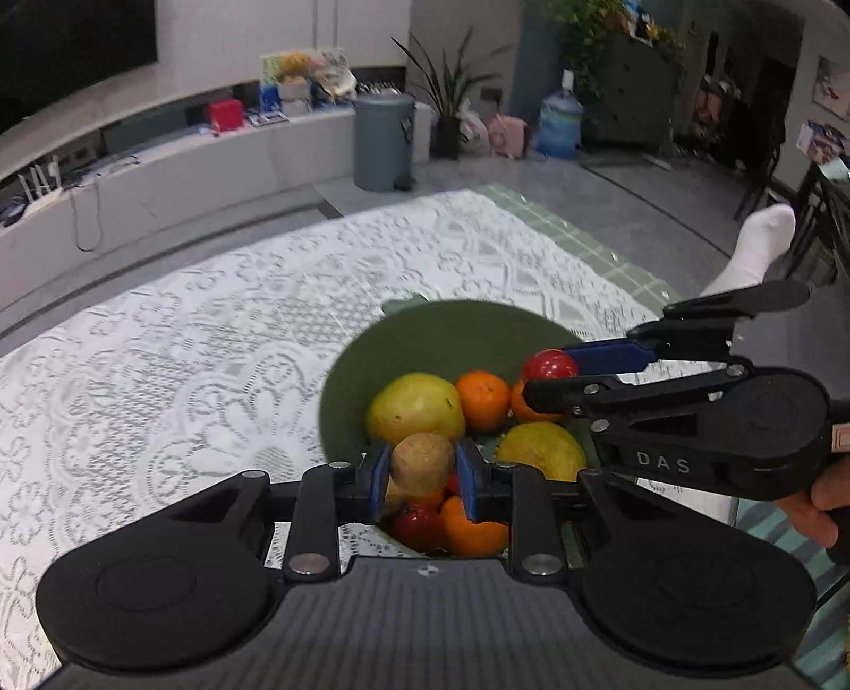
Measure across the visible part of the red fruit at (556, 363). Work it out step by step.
Real size ≈ 2.7 cm
Opposite edges: (524, 365), (576, 363)
Apparent size = sqrt((576 - 524)^2 + (365 - 363)^2) = 52 px
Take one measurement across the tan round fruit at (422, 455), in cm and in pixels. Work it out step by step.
Real size ≈ 2.5 cm
Opposite edges: (422, 433), (422, 496)
Apparent size = 496 - 433 = 63 px
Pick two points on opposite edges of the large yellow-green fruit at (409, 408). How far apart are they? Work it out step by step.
Real size ≈ 6.3 cm
Opposite edges: (367, 412), (461, 404)
Apparent size = sqrt((461 - 367)^2 + (412 - 404)^2) = 94 px
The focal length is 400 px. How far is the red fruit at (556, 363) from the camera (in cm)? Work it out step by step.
Distance = focal length * real size / apparent size = 400 * 2.7 / 52 = 20.8 cm
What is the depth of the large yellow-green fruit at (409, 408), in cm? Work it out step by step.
Distance = focal length * real size / apparent size = 400 * 6.3 / 94 = 26.8 cm
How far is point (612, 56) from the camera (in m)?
1.861
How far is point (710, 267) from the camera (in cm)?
144.8
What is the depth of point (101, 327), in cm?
35.7
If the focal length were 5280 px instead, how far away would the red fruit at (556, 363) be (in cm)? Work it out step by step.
Distance = focal length * real size / apparent size = 5280 * 2.7 / 52 = 274.2 cm
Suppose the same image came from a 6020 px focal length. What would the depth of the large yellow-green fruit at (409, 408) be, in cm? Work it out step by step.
Distance = focal length * real size / apparent size = 6020 * 6.3 / 94 = 403.5 cm
